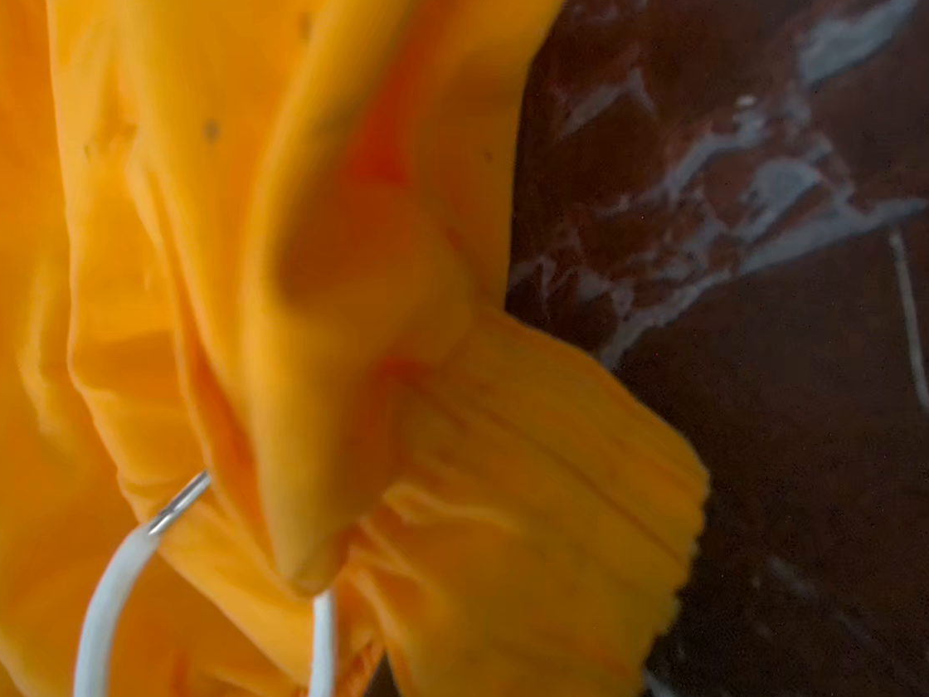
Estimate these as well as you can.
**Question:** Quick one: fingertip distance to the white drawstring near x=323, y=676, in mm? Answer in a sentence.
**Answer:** It measures 35 mm.

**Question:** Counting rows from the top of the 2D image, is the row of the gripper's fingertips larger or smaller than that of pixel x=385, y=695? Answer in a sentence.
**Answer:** The row number is smaller for the gripper's fingertips.

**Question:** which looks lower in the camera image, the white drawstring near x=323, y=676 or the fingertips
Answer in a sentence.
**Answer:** In the camera image, the white drawstring near x=323, y=676 appears lower than the fingertips.

